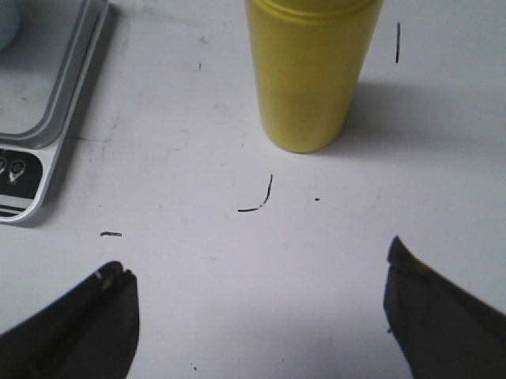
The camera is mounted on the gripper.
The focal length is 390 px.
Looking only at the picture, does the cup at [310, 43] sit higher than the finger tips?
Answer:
yes
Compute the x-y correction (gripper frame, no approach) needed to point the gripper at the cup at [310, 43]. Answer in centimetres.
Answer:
2.1 cm to the right and 6.7 cm up
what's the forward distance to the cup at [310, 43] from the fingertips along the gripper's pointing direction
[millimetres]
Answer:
approximately 76 mm
